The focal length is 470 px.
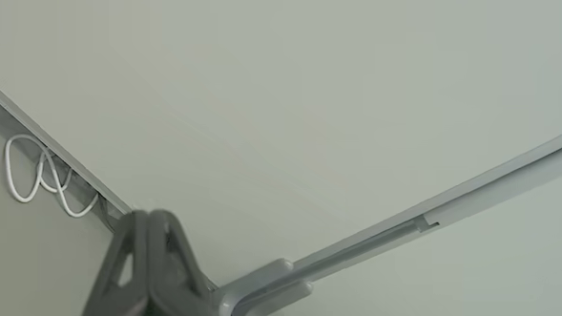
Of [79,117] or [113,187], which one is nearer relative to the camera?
[79,117]

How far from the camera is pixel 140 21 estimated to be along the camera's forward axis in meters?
0.650

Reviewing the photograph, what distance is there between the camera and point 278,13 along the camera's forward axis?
26.57 inches

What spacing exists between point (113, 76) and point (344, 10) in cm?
34.4

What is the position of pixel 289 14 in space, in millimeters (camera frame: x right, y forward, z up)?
(10, 677, 197)

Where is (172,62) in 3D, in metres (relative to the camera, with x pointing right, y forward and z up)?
(-0.160, 0.689, 0.143)

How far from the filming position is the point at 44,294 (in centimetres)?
62.7

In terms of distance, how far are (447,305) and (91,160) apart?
0.781 metres

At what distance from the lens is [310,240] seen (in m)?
0.912

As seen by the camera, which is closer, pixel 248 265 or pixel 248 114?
pixel 248 114

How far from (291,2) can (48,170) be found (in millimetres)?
501

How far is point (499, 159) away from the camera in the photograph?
855 millimetres

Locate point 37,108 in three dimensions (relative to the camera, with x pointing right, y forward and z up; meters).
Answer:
(-0.389, 0.695, 0.084)

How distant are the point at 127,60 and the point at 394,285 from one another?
2.270ft

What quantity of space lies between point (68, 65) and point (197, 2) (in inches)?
8.55

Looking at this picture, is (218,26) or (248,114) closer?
(218,26)

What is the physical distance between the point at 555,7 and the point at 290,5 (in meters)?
0.350

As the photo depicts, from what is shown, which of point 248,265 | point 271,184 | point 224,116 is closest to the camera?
point 224,116

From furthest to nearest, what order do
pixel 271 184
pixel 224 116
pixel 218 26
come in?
1. pixel 271 184
2. pixel 224 116
3. pixel 218 26

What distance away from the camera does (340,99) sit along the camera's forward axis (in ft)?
2.491

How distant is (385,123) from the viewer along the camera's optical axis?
79.2 centimetres

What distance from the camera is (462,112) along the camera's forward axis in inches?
31.40

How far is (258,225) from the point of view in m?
0.881
